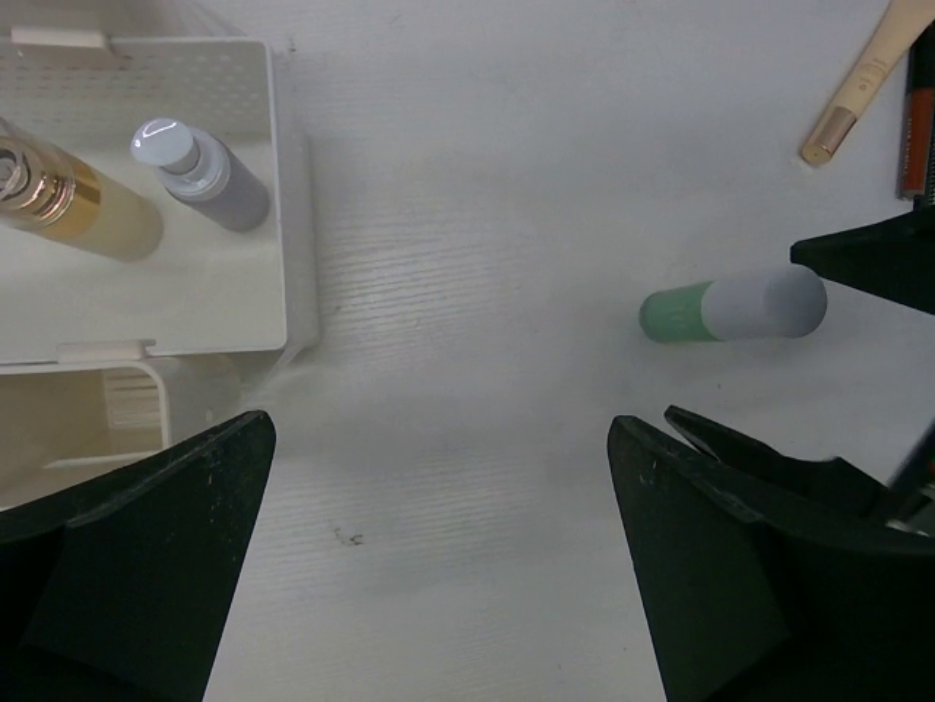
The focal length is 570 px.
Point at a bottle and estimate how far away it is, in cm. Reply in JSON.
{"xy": [199, 171], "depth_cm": 21.7}
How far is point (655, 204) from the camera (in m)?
0.334
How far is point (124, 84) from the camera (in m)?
0.233
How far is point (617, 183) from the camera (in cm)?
33.2
